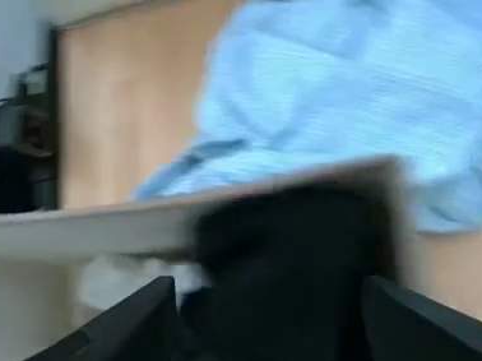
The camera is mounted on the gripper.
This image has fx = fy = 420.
[request] The gripper must shift which way to line up with the light-blue garment at <420, 81>, left or right? Answer in a sentence.
[reply] The side of the gripper that the light-blue garment at <420, 81> is on is the right.
[request] Checking: how far is the light-blue garment at <420, 81> from my camera right now? I need it in cm. No need to be exact. Answer in a sentence.
[reply] Measured from the camera, the light-blue garment at <420, 81> is 34 centimetres away.
[request] Check the wrist cam and decide if the hand goes up or down to aim at the light-blue garment at <420, 81>. Answer in a sentence.
[reply] For pointing at the light-blue garment at <420, 81>, the required shift in the wrist image is up.
